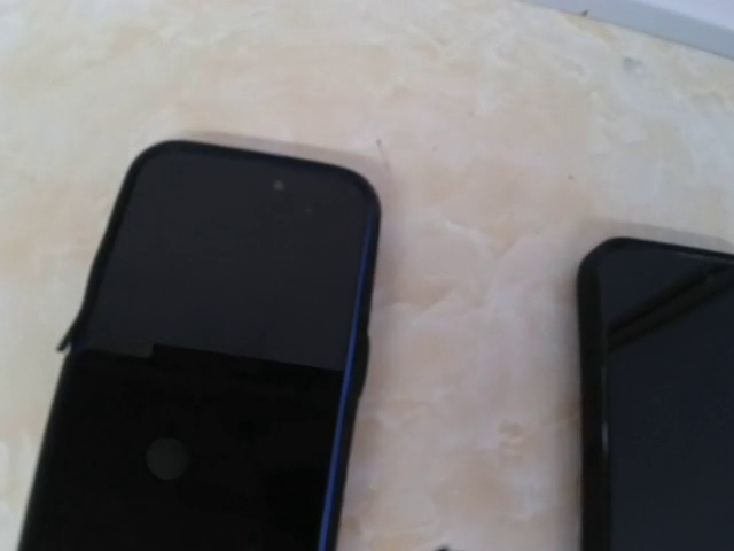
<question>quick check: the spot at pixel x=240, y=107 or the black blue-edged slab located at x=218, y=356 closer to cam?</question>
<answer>black blue-edged slab located at x=218, y=356</answer>
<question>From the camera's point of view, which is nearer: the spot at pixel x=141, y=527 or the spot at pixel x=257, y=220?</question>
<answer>spot at pixel x=141, y=527</answer>
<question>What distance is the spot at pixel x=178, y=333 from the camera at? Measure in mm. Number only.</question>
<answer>147</answer>
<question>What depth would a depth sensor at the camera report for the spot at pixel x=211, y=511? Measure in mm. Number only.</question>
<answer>133</answer>
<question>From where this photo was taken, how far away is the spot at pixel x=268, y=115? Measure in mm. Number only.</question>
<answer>189</answer>
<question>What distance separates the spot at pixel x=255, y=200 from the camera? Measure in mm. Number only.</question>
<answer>163</answer>
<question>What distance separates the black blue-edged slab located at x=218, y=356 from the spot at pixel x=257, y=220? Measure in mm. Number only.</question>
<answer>39</answer>
